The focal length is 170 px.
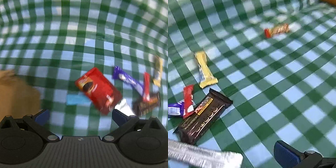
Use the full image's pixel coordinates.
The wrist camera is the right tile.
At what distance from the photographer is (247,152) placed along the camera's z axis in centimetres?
25.0

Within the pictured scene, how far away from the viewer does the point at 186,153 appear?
254mm

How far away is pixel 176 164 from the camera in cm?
24.3

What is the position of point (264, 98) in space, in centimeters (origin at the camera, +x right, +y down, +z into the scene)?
(2.4, 2.7, 32.6)

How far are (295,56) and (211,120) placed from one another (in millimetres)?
248

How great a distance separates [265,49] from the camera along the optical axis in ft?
1.455

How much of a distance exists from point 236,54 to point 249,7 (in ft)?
0.649

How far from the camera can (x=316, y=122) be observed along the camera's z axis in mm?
272

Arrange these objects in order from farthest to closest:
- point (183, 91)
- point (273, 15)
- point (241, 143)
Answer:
point (273, 15) → point (183, 91) → point (241, 143)

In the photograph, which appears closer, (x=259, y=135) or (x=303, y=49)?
(x=259, y=135)

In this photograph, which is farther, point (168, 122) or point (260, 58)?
point (260, 58)

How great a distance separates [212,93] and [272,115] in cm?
12.3

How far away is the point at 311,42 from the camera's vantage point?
1.447 feet

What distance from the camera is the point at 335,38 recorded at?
442 mm

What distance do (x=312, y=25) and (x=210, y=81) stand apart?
0.360 metres

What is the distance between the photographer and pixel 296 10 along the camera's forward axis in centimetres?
56.7

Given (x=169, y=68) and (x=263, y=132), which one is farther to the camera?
(x=169, y=68)

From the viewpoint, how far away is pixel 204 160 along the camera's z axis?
0.243 meters

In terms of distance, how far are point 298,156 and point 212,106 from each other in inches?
9.39

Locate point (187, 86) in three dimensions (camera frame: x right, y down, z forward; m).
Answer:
(-0.149, 0.004, 0.378)

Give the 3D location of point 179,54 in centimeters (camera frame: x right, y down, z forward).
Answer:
(-20.2, -8.6, 45.3)

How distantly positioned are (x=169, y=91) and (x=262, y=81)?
21.9 cm

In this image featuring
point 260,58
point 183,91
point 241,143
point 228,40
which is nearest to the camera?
point 241,143
